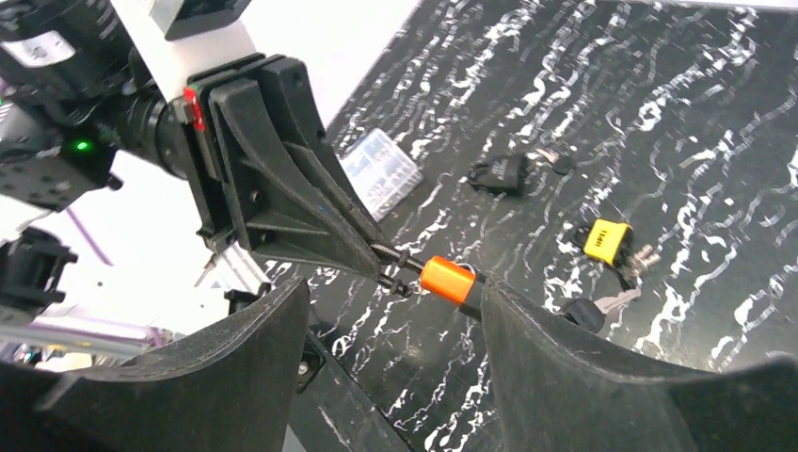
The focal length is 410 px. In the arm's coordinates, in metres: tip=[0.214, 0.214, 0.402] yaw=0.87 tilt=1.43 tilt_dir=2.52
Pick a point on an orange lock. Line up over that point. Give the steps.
Orange lock: at (449, 280)
Going straight down, the gripper lands at: (571, 404)
Error right in the picture ≈ 0.002 m
Error up in the picture ≈ 0.024 m
Picture right, in the arm's axes = (cos(yaw), sin(yaw)) = (cos(0.87), sin(0.87)) = (0.645, 0.764)
Picture up, in the arm's axes = (-sin(yaw), cos(yaw)) = (-0.764, 0.645)
Move = error right * picture right + error up * picture up = 0.002 * (0.645, 0.764) + 0.024 * (-0.764, 0.645) = (-0.017, 0.017) m
Goal = tip + move = (0.214, 0.214) + (-0.017, 0.017) = (0.197, 0.231) m
Length of the move = sqrt((-0.017)^2 + 0.017^2) = 0.024 m
Lined up to begin with (within 0.02 m)? 0.024 >= 0.02, so no
